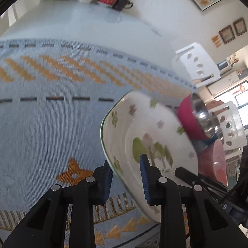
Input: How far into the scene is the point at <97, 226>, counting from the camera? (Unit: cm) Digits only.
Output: 10.4
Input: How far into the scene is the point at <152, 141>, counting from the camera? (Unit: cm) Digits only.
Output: 17.7
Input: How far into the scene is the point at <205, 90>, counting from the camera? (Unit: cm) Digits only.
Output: 377.6
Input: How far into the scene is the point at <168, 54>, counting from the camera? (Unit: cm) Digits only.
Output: 45.6
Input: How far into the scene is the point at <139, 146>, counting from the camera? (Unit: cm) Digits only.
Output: 15.9
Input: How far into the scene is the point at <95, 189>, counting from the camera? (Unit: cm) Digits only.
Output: 7.0
